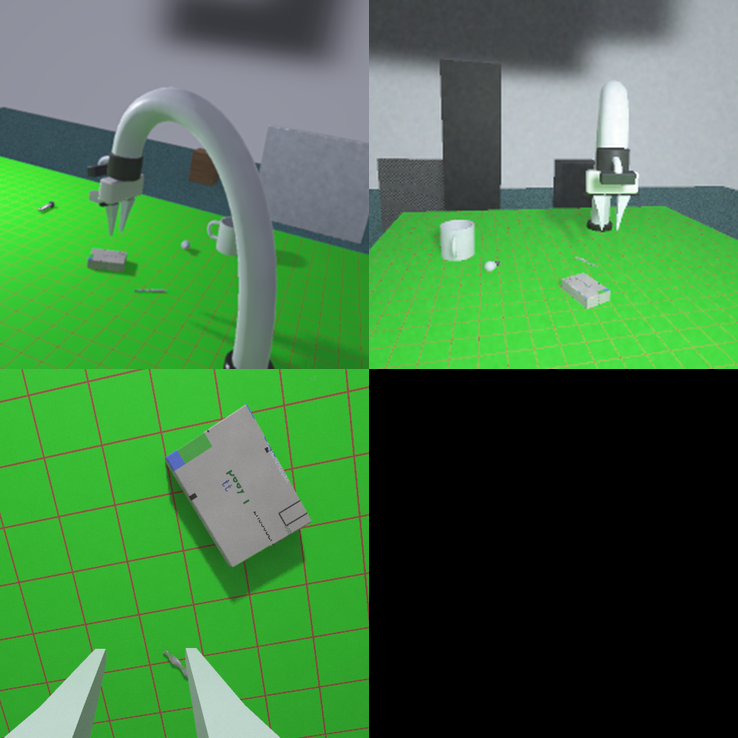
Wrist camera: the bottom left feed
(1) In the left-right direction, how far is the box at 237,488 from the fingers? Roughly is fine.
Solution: I'd say 6 cm to the right.
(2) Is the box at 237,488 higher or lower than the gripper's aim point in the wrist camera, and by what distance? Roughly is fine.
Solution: Shift 6 cm up to line up.
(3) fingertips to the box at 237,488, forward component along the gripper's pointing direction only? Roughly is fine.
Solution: 10 cm from the fingertips.
